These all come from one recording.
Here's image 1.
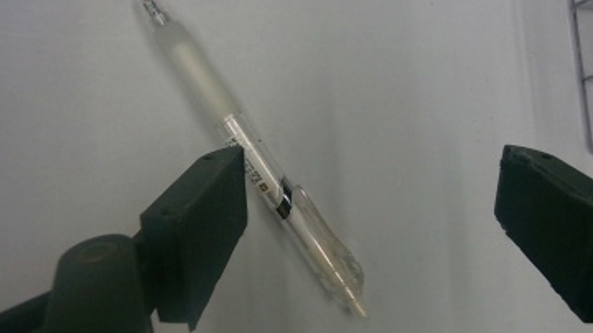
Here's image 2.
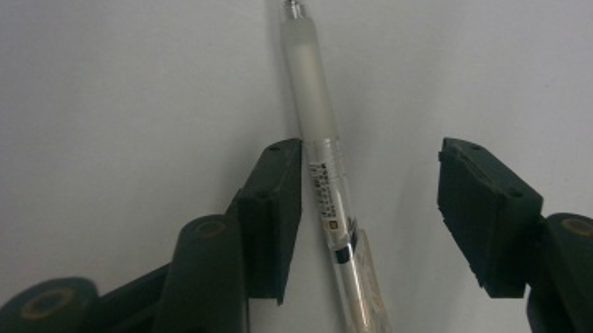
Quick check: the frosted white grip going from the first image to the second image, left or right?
right
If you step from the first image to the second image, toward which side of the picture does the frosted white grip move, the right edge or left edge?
right edge
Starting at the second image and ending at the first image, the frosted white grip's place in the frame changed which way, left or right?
left
